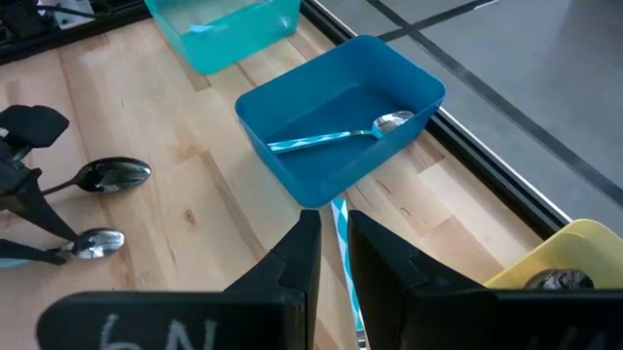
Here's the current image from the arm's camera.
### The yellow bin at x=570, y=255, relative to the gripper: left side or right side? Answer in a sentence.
With the gripper as reference, the yellow bin at x=570, y=255 sits to the right.

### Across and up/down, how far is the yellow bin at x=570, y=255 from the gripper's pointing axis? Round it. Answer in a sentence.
To center the yellow bin at x=570, y=255 on the tool axis, the gripper moves 19 centimeters to the right and 9 centimeters down.

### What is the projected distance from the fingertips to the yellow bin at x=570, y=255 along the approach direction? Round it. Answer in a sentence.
The gripper's remaining advance to be level with the yellow bin at x=570, y=255 is 11 centimeters.

